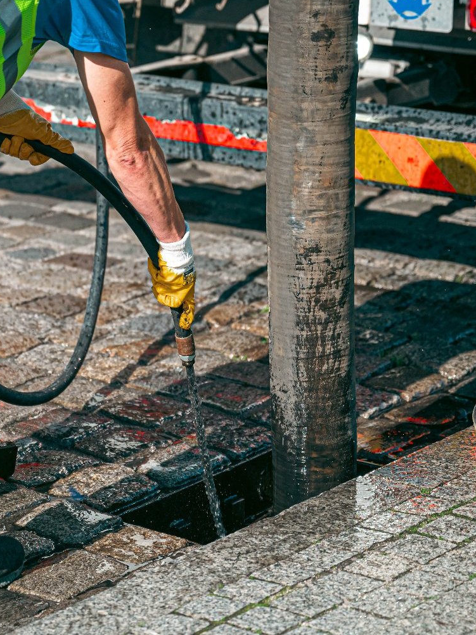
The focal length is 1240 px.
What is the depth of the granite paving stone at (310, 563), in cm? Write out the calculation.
Edge pixels: (252, 575), (355, 553)
True size ≈ 23.8 cm
Size in the image = √((355 - 252)² + (575 - 553)²) = 105 px
Distance = focal length · true size / size in the image = 1240 · 23.8 / 105 = 281.1 cm
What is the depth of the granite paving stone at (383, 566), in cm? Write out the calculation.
Edge pixels: (344, 568), (414, 565)
True size ≈ 15.4 cm
Size in the image = √((414 - 344)² + (568 - 565)²) = 70 px
Distance = focal length · true size / size in the image = 1240 · 15.4 / 70 = 272.8 cm
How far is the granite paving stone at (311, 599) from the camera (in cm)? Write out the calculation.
Edge pixels: (275, 606), (326, 578)
True size ≈ 12.2 cm
Size in the image = √((326 - 275)² + (606 - 578)²) = 58 px
Distance = focal length · true size / size in the image = 1240 · 12.2 / 58 = 260.8 cm
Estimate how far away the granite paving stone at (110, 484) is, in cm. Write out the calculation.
Edge pixels: (48, 491), (158, 490)
True size ≈ 31.1 cm
Size in the image = √((158 - 48)² + (491 - 490)²) = 110 px
Distance = focal length · true size / size in the image = 1240 · 31.1 / 110 = 350.6 cm
